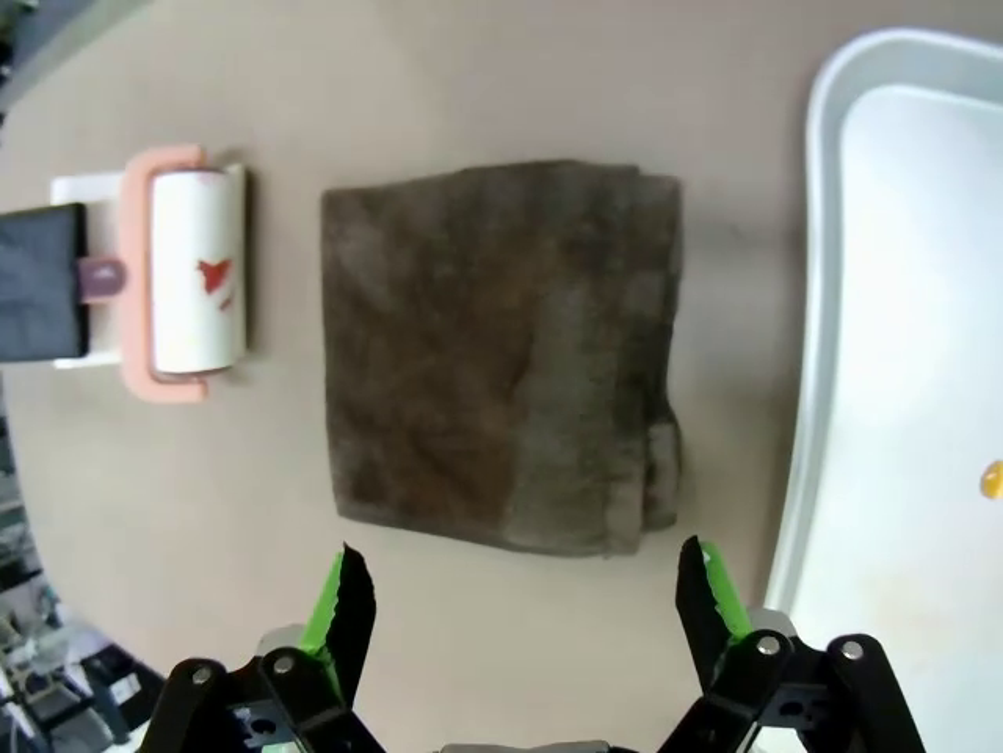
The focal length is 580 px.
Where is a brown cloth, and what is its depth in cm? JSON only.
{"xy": [499, 298], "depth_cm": 23.2}
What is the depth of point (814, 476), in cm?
19.5
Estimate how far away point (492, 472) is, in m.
0.245
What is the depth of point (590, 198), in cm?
21.0
